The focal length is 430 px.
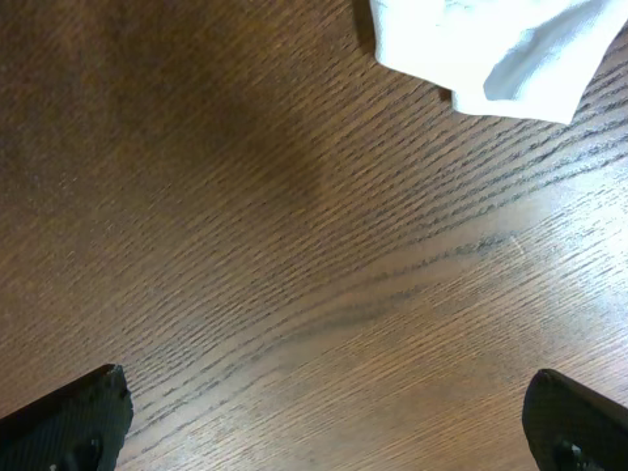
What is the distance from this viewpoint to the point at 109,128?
0.139 m

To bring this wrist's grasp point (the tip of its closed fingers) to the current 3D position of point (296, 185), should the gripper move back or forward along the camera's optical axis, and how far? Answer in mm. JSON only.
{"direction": "forward", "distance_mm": 51}

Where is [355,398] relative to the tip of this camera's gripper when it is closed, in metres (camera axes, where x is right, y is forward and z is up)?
(0.016, 0.094, -0.038)

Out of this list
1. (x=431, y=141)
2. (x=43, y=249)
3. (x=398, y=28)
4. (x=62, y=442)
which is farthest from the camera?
(x=43, y=249)

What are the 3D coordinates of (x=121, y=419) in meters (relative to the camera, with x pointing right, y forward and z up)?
(-0.042, 0.094, -0.040)

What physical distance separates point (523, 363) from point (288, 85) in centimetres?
14.8

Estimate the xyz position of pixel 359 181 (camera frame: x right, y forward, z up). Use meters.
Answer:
(0.016, 0.145, 0.019)

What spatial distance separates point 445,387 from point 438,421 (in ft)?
0.071

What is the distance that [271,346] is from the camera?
0.581ft

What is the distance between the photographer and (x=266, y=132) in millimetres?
139

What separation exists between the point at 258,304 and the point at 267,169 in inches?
2.18

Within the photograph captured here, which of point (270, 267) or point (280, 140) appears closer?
point (280, 140)

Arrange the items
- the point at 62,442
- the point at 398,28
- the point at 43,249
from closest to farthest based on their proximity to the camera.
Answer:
the point at 62,442 → the point at 398,28 → the point at 43,249

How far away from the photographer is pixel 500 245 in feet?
0.505

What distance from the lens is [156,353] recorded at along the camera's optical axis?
0.593 feet

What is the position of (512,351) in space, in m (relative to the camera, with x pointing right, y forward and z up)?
(0.083, 0.175, -0.049)

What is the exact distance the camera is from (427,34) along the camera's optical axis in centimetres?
11.8

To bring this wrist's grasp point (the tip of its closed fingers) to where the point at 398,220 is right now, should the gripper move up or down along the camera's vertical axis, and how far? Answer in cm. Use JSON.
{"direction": "up", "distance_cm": 4.0}

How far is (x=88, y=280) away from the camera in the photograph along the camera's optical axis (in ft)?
0.544

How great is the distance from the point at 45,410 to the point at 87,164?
0.317 feet

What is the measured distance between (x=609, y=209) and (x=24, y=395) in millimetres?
253

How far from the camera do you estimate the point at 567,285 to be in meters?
0.161

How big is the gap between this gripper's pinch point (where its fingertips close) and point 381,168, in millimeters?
77

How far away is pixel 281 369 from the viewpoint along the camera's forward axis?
0.600 ft

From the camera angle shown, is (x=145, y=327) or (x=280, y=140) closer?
(x=280, y=140)

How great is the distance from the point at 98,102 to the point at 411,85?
9.9 cm

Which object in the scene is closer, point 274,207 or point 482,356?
point 274,207
